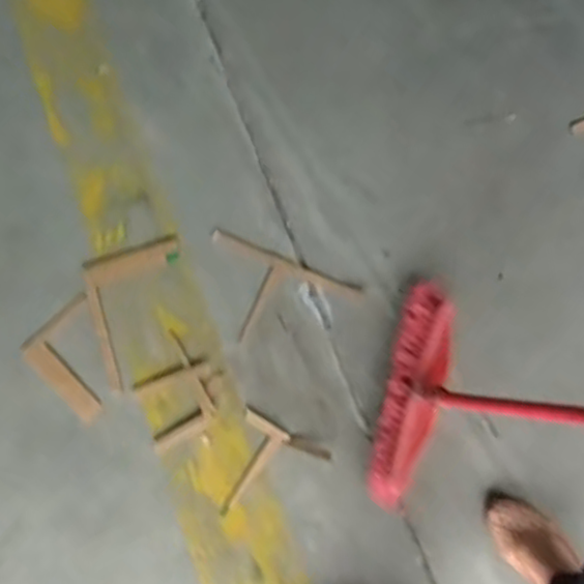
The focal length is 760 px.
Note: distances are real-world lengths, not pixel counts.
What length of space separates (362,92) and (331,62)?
0.075 metres

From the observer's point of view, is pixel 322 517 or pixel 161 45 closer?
pixel 322 517

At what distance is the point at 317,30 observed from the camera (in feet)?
4.239

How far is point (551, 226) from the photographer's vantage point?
1264mm

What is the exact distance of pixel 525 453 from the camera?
3.983 ft

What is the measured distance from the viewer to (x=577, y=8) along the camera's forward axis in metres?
1.351

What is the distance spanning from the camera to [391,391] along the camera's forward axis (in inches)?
46.65

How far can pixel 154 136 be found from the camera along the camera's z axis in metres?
1.307

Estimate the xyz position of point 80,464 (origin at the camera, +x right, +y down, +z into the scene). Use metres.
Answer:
(-0.335, 0.273, 1.214)

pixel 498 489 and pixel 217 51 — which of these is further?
pixel 217 51

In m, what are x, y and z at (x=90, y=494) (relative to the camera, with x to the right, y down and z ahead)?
(-0.315, 0.316, 1.201)

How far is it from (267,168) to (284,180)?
0.119ft

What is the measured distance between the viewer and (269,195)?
50.96 inches

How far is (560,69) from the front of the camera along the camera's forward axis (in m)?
1.321

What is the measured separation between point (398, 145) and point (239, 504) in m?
0.642

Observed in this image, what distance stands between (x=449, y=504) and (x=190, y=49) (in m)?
0.878

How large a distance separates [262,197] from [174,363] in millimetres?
316

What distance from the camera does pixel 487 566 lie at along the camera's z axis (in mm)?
1166

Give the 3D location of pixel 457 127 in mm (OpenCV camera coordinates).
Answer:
(281, -279, 1289)

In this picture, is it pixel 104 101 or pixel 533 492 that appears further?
pixel 104 101

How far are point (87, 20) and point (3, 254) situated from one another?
43.6 cm
